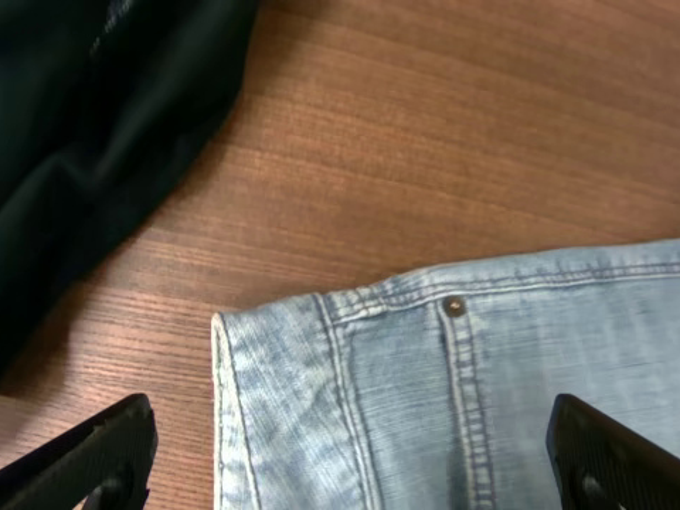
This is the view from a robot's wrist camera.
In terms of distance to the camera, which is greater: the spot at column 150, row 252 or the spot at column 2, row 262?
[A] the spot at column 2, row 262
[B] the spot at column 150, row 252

[B]

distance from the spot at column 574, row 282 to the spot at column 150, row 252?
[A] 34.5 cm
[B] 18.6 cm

[B]

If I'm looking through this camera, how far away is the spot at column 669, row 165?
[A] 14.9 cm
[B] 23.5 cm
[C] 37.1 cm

[B]

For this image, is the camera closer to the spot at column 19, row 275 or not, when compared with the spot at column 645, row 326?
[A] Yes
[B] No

[A]

